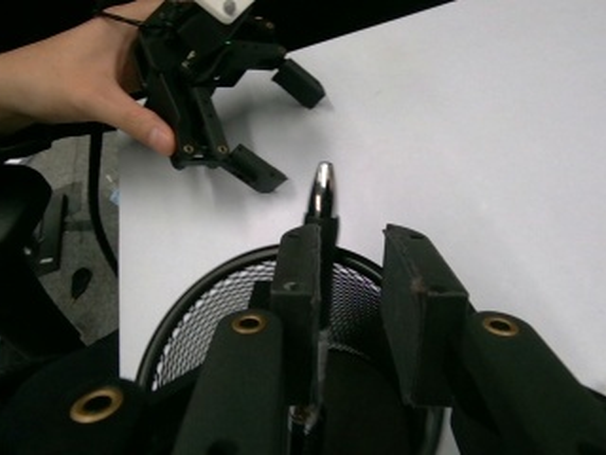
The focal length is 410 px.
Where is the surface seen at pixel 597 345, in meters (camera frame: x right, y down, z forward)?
(0.144, 0.058, 0.197)

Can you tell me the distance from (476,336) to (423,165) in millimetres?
234

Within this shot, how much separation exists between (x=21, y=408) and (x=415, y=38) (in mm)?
453

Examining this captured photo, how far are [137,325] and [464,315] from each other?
8.76 inches

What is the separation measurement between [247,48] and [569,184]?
237mm

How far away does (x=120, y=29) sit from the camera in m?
0.264

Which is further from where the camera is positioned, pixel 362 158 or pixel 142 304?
pixel 362 158

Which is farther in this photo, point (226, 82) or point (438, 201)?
point (226, 82)

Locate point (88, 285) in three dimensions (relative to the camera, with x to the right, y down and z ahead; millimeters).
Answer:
(-582, 157, 1122)

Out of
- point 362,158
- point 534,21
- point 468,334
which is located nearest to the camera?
point 468,334

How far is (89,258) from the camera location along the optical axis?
1179mm

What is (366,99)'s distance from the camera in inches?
13.34

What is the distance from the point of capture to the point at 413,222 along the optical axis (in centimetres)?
25.8

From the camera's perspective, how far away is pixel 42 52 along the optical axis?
0.260 meters

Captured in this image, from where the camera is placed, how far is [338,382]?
19.7cm

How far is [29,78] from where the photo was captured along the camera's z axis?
0.257m

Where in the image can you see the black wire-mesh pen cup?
(222, 304)

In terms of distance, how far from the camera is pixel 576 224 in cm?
23.8
